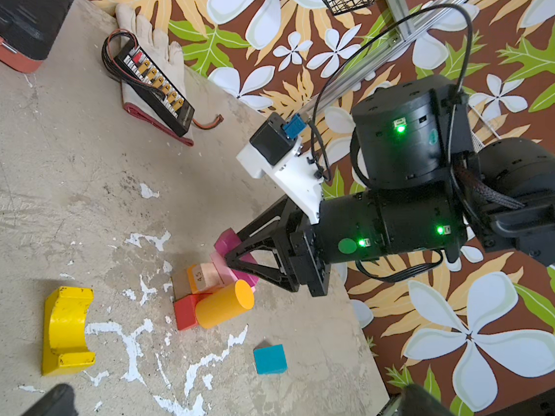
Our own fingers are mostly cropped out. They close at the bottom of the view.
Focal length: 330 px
In this picture, the teal block at column 270, row 357 is left of the gripper or right?
Answer: Right
How far must you still advance to be level with the orange cylinder at column 231, row 300? Roughly is fine.
Answer: Approx. 20 centimetres
How far should the end effector advance along its axis to be level with the teal block at column 270, row 357? Roughly is fine.
Answer: Approx. 25 centimetres
